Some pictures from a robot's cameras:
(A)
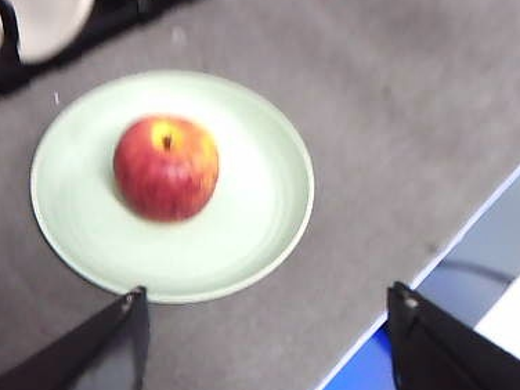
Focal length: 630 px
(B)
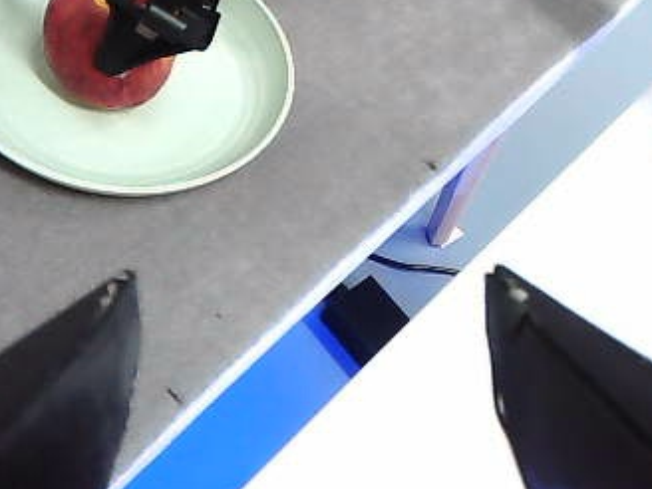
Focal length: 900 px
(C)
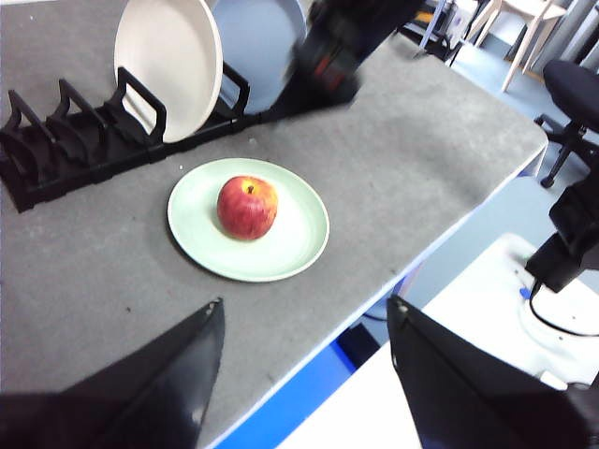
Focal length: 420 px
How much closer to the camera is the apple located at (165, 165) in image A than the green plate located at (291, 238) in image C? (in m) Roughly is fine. 0.14 m
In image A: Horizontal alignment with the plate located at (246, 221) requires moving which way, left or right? Left
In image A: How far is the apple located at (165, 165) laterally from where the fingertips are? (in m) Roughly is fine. 0.07 m to the left
